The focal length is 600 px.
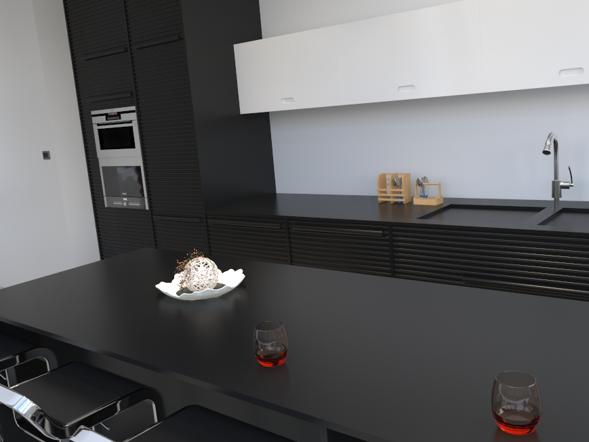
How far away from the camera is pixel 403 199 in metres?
3.93

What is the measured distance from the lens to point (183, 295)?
2220mm

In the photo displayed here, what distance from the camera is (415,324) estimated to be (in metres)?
1.84

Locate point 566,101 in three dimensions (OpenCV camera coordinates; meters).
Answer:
(1.55, -0.68, 3.47)

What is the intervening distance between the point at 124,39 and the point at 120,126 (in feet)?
2.16

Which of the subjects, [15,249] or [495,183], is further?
[15,249]

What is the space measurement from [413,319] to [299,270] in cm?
76

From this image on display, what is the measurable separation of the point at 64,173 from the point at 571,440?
4.60m

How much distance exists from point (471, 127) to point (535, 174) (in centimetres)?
49

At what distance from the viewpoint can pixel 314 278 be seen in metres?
2.40

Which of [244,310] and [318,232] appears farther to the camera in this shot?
[318,232]

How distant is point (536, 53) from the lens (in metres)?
3.20

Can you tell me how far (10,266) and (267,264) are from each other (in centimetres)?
416

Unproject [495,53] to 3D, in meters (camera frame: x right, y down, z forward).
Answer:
(1.10, -0.92, 3.33)

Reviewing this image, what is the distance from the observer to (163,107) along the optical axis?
4.39m

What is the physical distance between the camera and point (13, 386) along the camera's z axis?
1.90 meters

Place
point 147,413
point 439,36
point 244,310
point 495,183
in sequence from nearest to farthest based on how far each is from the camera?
point 244,310 < point 147,413 < point 439,36 < point 495,183

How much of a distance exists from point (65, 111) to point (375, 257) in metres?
3.01

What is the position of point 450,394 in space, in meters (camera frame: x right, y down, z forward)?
(0.36, 0.40, 1.39)

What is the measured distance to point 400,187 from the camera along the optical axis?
13.0 ft

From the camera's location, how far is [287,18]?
14.9ft

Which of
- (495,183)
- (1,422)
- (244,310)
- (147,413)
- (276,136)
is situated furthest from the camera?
(276,136)
